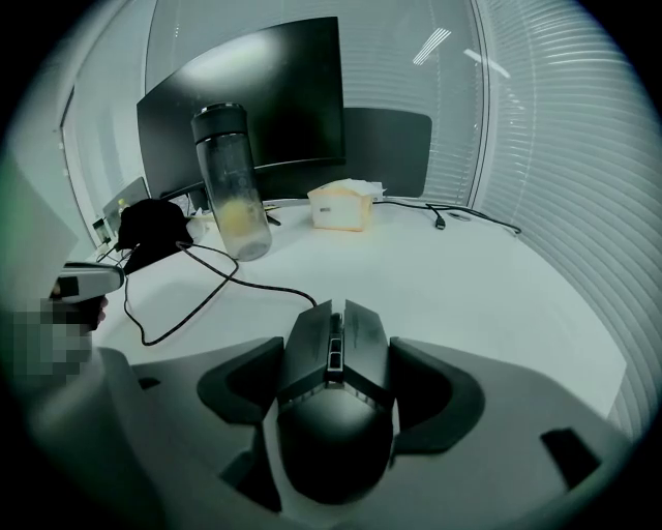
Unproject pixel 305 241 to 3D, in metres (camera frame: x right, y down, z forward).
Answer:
(-0.046, -0.038, 0.250)

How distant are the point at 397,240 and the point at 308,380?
0.229m

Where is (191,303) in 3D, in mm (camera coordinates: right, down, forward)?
(-169, 46, 146)

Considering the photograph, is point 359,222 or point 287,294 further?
point 359,222

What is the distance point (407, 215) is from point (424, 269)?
0.203 m

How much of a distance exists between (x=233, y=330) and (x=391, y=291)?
6.23 inches

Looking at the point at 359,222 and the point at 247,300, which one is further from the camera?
the point at 359,222

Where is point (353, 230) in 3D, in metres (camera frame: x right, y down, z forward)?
(0.034, -0.062, 0.272)

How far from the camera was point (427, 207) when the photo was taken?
368 mm

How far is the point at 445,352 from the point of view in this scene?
0.212 feet

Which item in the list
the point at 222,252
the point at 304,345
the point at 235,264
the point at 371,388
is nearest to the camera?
the point at 371,388

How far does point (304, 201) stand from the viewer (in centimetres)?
43.1

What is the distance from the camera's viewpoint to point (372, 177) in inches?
15.47

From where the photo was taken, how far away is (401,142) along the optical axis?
328mm

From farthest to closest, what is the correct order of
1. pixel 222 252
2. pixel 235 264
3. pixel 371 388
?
1. pixel 222 252
2. pixel 235 264
3. pixel 371 388

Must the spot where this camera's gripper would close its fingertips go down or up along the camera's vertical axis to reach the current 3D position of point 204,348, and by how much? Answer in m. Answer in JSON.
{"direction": "down", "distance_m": 0.020}

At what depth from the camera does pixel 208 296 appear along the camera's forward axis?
5.68 inches

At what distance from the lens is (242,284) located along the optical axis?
6.60 inches

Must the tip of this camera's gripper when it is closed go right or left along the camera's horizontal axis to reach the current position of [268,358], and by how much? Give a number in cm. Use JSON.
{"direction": "left", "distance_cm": 2.9}

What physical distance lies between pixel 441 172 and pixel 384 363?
1.868 feet

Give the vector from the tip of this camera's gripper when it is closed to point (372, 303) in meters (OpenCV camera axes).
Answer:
(0.044, -0.016, 0.038)

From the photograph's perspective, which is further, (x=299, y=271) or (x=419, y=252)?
(x=419, y=252)

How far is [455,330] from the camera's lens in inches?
4.38

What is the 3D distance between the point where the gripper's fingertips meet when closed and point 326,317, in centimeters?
1.6

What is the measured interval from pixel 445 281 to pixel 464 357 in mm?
131

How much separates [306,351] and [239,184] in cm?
18.7

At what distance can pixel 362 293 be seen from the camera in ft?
0.509
